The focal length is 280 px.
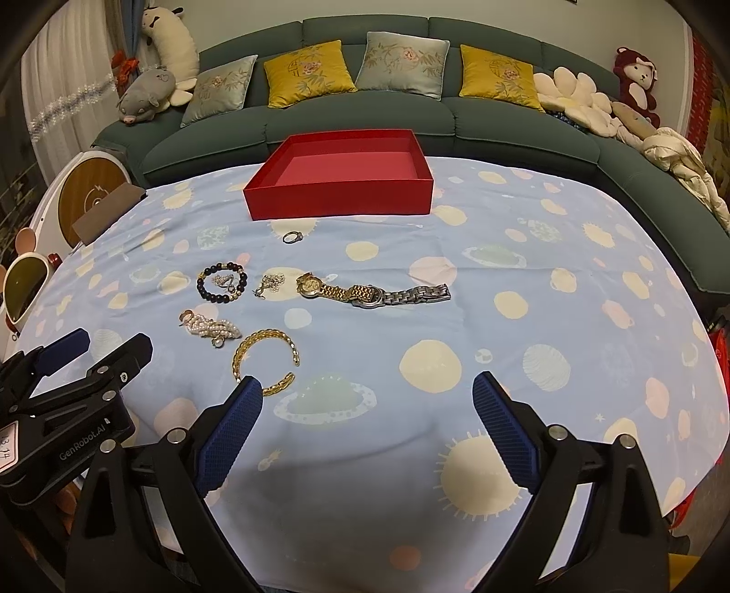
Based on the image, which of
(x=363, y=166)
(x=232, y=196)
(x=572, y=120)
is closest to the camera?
(x=232, y=196)

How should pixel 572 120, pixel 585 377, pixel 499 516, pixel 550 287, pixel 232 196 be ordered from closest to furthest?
pixel 499 516 → pixel 585 377 → pixel 550 287 → pixel 232 196 → pixel 572 120

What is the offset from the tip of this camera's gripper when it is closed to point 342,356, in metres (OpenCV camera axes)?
(-0.019, 0.011, 0.085)

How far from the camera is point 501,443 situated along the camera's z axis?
81 millimetres

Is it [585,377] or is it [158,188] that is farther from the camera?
[158,188]

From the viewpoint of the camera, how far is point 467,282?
25.9 cm

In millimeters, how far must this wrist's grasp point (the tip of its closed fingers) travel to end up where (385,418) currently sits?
70

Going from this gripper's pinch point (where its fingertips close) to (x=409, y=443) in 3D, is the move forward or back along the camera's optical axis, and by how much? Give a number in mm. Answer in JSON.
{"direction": "forward", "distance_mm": 37}

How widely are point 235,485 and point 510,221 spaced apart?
40.7 cm

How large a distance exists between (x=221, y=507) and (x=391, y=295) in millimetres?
223

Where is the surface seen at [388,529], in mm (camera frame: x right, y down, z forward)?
(14, 143, 127)

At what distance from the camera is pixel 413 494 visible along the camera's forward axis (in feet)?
0.468

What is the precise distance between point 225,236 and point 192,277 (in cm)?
7.4

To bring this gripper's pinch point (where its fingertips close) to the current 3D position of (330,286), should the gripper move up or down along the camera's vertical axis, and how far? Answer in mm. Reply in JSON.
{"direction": "up", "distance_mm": 45}

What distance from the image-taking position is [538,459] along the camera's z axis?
5.9 cm

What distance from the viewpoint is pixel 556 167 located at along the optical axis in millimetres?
846

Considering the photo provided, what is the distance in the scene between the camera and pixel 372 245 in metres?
0.301

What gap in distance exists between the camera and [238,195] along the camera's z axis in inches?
15.88

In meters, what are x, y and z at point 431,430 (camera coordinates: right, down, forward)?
(0.045, 0.091, 0.171)

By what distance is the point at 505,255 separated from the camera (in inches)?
11.16

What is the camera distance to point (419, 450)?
16.2cm

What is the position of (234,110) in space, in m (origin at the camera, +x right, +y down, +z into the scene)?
(-0.648, -0.915, 1.054)

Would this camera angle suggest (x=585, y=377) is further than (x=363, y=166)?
No

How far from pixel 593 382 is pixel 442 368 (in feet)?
0.476

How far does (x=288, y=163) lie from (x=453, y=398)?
0.482 m

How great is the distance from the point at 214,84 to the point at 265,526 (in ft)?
5.549

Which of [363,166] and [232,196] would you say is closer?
[232,196]
